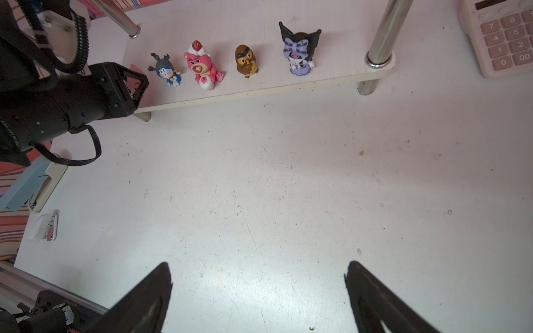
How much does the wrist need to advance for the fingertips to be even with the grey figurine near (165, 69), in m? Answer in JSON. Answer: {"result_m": 0.293}
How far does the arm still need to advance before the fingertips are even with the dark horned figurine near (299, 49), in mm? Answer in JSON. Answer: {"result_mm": 204}
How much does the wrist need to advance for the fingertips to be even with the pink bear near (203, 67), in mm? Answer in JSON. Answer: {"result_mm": 264}
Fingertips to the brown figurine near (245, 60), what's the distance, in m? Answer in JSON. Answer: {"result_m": 0.268}
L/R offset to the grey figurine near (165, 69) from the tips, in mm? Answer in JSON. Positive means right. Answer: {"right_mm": -160}
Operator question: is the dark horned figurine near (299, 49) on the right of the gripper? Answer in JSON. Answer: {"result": true}
